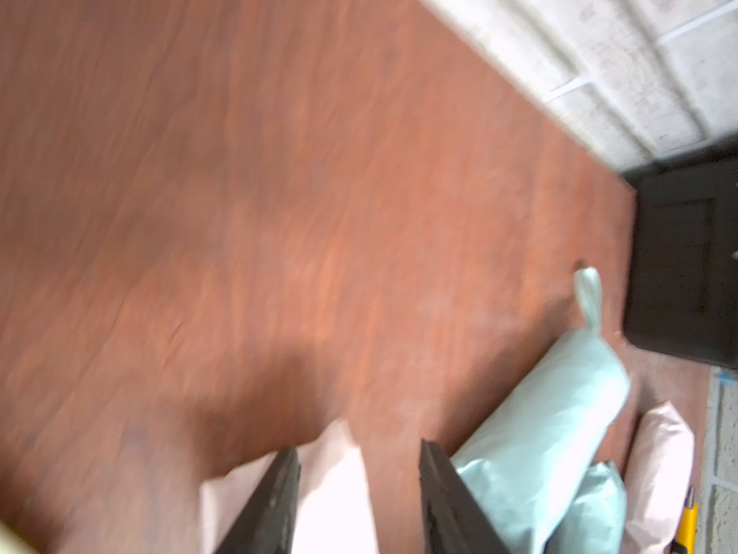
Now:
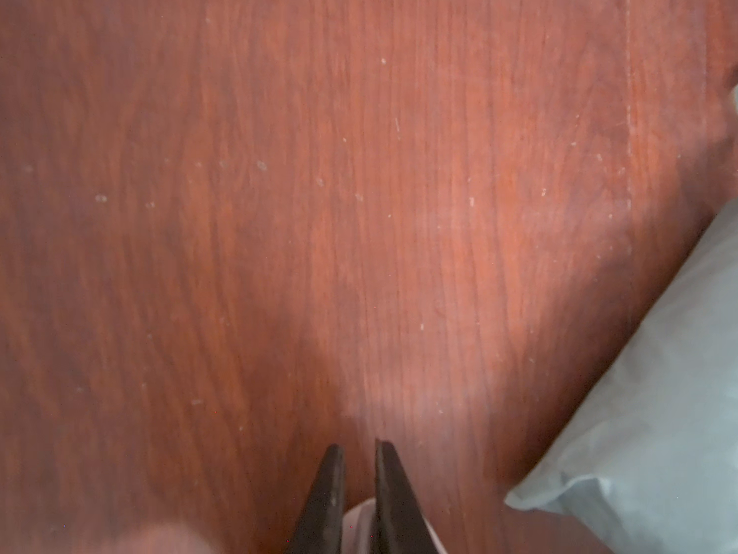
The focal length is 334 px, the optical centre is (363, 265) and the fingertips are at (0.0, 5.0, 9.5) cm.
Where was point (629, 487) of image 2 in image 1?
[496, 467]
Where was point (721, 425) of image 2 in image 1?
[539, 443]
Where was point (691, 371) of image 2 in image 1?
[531, 416]
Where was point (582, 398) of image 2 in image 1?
[481, 422]
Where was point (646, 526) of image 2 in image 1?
[500, 488]
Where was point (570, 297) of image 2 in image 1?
[482, 366]
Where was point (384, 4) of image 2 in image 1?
[427, 194]
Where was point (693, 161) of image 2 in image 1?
[552, 306]
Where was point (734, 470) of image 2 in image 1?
[539, 465]
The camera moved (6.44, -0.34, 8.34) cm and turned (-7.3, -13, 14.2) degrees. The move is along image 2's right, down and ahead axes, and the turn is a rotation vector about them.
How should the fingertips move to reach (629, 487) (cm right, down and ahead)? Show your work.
Same point in image 1: (496, 467)
Lens distortion: small, but non-square pixels can throw off triangulation
Depth ≈ 10.2 cm
Right of the camera ≈ 8.2 cm
Down from the camera ≈ 6.4 cm
Offset = (right, down, depth) - fingertips = (8.2, 6.4, 10.2) - (0.0, 5.0, 9.5) = (8.2, 1.4, 0.7) cm
If I closed now, would that point be between the fingertips? no
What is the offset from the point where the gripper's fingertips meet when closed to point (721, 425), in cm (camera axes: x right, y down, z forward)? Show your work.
Same point in image 1: (539, 443)
Lens distortion: small, but non-square pixels can throw off triangulation
Depth ≈ 10.3 cm
Right of the camera ≈ 11.1 cm
Down from the camera ≈ 4.6 cm
Offset = (right, down, depth) - fingertips = (11.1, 4.6, 10.3) - (0.0, 5.0, 9.5) = (11.1, -0.4, 0.8) cm
If I closed now, would that point be between the fingertips? no
